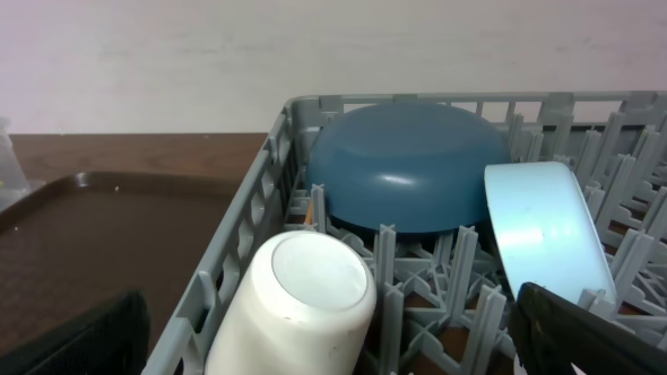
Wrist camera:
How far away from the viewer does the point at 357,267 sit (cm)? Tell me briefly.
It's roughly 16.5 cm from the lens.
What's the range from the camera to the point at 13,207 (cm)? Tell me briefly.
I'd say 42.2 cm.
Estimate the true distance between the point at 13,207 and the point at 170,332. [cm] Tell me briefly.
Straight line: 39.5 cm.
